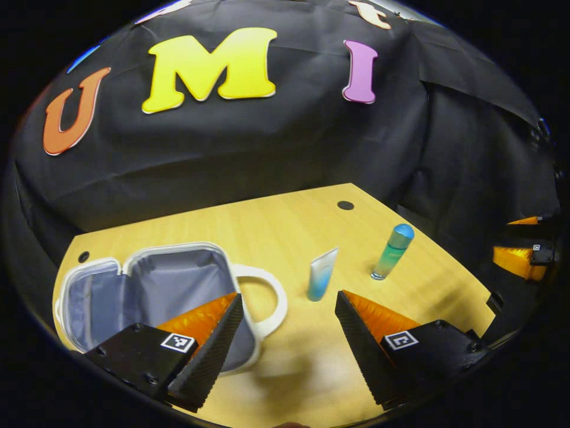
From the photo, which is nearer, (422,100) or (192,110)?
(192,110)

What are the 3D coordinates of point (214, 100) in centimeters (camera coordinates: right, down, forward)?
(-17.0, -30.6, 34.6)

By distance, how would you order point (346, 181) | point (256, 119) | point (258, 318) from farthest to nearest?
point (346, 181)
point (256, 119)
point (258, 318)

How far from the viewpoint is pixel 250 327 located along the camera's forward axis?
0.663 ft

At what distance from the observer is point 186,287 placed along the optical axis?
28.6 centimetres

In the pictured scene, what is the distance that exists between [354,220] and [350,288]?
0.226 metres

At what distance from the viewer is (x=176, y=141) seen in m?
0.370

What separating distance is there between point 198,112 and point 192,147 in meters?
0.099

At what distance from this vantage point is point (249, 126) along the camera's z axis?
0.413m

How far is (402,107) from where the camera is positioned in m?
0.490

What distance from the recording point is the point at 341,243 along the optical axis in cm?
40.2

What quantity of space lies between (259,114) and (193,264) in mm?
412

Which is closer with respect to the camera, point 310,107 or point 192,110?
point 192,110

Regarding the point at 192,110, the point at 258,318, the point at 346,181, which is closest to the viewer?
the point at 258,318

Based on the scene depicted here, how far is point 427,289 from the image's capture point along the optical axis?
0.922 feet

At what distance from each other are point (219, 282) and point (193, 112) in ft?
1.390

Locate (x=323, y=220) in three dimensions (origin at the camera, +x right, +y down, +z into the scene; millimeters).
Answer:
(100, 18, 474)

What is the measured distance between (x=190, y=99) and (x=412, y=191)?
2.788 feet

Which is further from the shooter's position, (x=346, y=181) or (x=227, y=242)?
(x=346, y=181)

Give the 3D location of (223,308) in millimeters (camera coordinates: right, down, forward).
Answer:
(-42, 72, 108)

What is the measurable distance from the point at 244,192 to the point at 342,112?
0.397 metres

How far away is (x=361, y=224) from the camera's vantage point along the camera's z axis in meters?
0.458

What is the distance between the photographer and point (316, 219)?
1.562ft
